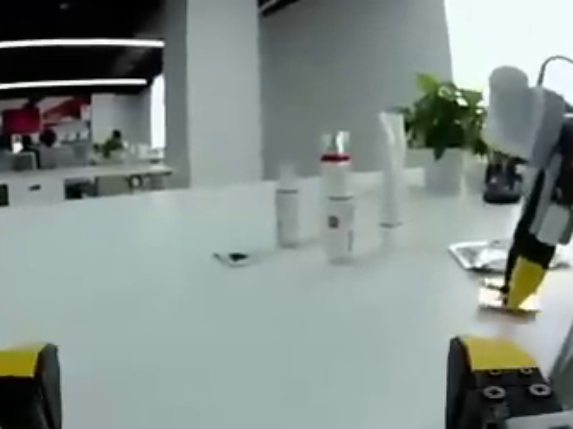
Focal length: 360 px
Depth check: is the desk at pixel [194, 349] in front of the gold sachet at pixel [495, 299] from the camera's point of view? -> Yes
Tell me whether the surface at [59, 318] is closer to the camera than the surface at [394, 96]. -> Yes
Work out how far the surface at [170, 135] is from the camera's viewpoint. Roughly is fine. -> ~3117 millimetres
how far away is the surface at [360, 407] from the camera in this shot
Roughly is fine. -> ~195 millimetres
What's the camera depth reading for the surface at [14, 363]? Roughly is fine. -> ~76 millimetres
